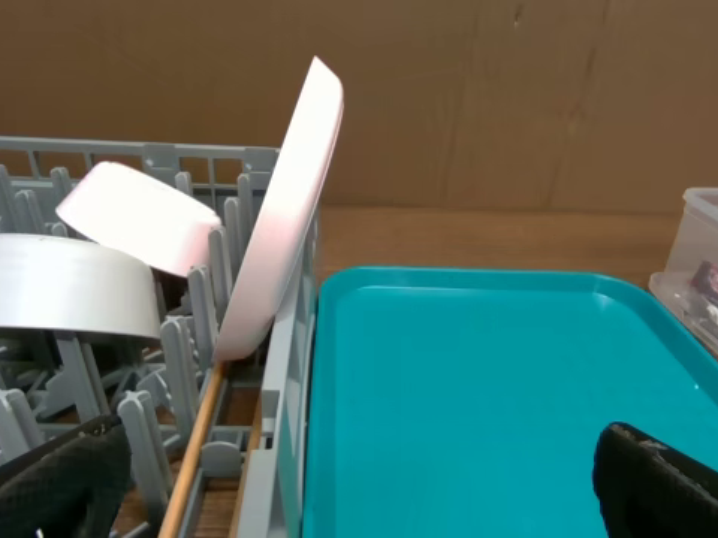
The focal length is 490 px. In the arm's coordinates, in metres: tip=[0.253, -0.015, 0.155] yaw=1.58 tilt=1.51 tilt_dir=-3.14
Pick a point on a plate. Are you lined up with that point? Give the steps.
Plate: at (281, 211)
Where the gripper would land if it went straight down: below the image
Gap right in the image ≈ -0.034 m
Gap up in the image ≈ 0.124 m
Image right, in the arm's axes = (cos(yaw), sin(yaw)) = (cos(1.58), sin(1.58)) = (-0.009, 1.000)
Image up, in the arm's axes = (-sin(yaw), cos(yaw)) = (-1.000, -0.009)
Move = gap right × image right + gap up × image up = -0.034 × (-0.009, 1.000) + 0.124 × (-1.000, -0.009) = (-0.124, -0.035) m
Target = tip + move = (0.253, -0.015) + (-0.124, -0.035) = (0.129, -0.050) m
Distance to move = √((-0.124)² + (-0.035)²) = 0.129 m
Lined up (within 0.02 m)? 0.129 ≥ 0.02, so no
